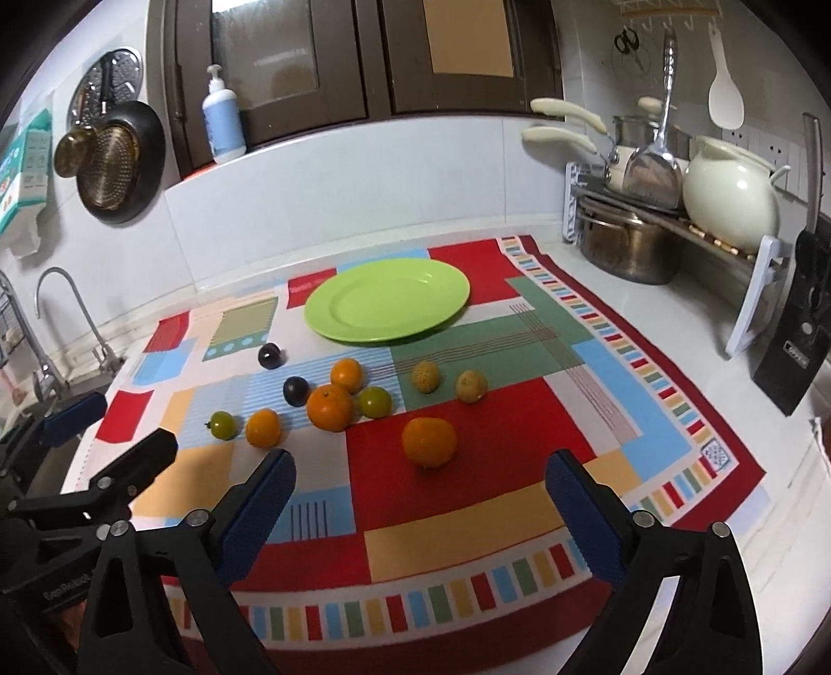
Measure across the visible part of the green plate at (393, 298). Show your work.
Real span ≈ 21.6 cm
Edges: (304, 316), (468, 283)
Apparent span = √((468 − 304)² + (316 − 283)²) = 167 px
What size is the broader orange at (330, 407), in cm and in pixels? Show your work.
Real span ≈ 3.9 cm
Edges: (330, 384), (330, 431)
Apparent span = 431 − 384 = 47 px
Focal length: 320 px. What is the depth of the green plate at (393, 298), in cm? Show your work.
Depth = focal length × real span ÷ apparent span = 320 × 21.6 ÷ 167 = 41.4 cm
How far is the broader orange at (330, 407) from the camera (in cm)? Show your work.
Depth = focal length × real span ÷ apparent span = 320 × 3.9 ÷ 47 = 26.6 cm
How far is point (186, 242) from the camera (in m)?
0.419
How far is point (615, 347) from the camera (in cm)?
31.0
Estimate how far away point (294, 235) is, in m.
0.474
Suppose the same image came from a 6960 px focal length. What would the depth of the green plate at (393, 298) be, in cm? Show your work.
Depth = focal length × real span ÷ apparent span = 6960 × 21.6 ÷ 167 = 900.2 cm
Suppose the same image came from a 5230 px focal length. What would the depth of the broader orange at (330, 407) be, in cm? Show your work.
Depth = focal length × real span ÷ apparent span = 5230 × 3.9 ÷ 47 = 434.0 cm
